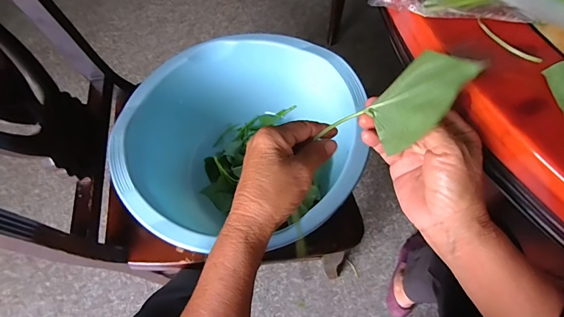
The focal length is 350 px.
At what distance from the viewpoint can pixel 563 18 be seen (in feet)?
0.954

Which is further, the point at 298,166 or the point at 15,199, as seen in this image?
the point at 15,199

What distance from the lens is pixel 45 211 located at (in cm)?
105.3

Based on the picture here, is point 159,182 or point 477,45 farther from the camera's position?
point 159,182

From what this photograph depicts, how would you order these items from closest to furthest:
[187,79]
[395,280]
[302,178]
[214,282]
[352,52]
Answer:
[214,282] → [302,178] → [187,79] → [395,280] → [352,52]

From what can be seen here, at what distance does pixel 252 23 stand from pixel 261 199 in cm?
128.3

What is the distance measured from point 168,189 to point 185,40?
0.969 m

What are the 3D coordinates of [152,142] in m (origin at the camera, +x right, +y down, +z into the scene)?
(-0.196, -0.025, 0.532)

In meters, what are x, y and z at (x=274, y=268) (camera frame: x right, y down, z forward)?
(-0.020, 0.303, 0.965)

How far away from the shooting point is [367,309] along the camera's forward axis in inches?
36.30

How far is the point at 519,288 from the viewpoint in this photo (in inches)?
10.45

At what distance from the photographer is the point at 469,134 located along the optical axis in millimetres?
285

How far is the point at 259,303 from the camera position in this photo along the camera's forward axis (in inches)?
36.76

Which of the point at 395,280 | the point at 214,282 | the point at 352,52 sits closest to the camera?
the point at 214,282

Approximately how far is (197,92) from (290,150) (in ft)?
1.197

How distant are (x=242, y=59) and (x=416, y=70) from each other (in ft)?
1.238

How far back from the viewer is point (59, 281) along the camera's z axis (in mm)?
975

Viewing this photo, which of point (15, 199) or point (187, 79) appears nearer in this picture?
point (187, 79)

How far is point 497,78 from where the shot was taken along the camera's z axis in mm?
291

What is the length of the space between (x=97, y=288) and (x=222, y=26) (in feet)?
3.345

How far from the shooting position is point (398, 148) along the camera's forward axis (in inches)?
10.91

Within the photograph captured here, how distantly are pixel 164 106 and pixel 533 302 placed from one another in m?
0.513

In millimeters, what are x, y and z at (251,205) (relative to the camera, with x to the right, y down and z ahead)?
(-23, 36, 267)
